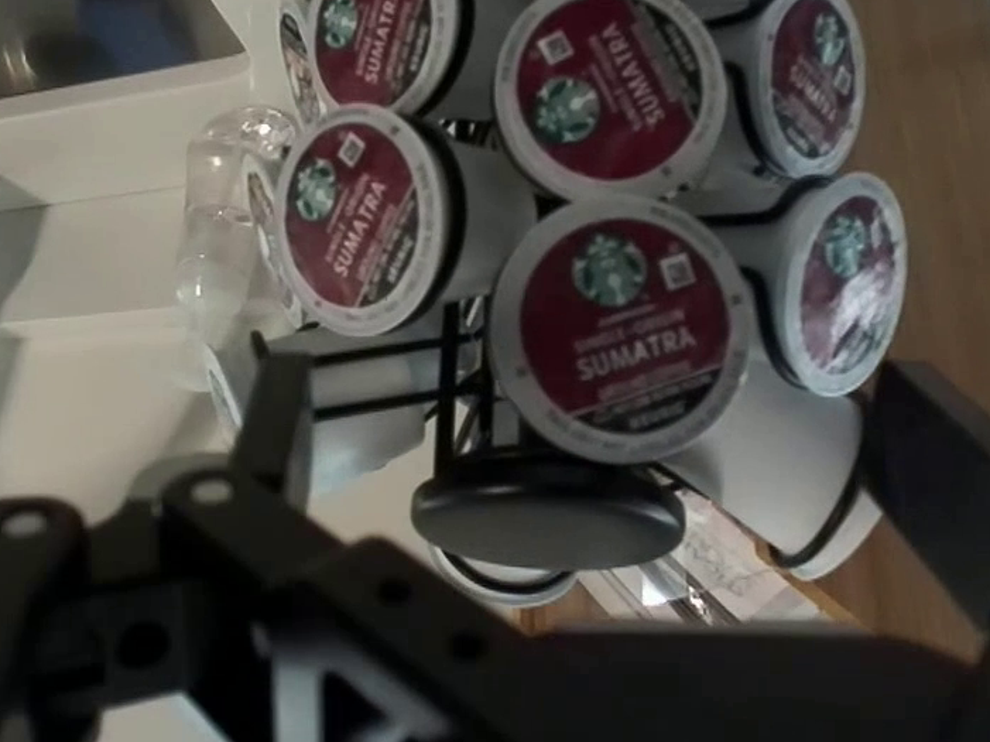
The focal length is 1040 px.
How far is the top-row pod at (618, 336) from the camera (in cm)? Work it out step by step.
Physical size ≈ 4.9 cm
Edge pixels: (582, 456), (659, 204)
Apparent size = √((659 − 582)² + (456 − 204)²) = 264 px
Depth = focal length × physical size / apparent size = 1040 × 4.9 / 264 = 19.3 cm
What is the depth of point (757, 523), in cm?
25.4
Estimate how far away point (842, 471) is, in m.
0.24
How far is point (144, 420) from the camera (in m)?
0.71
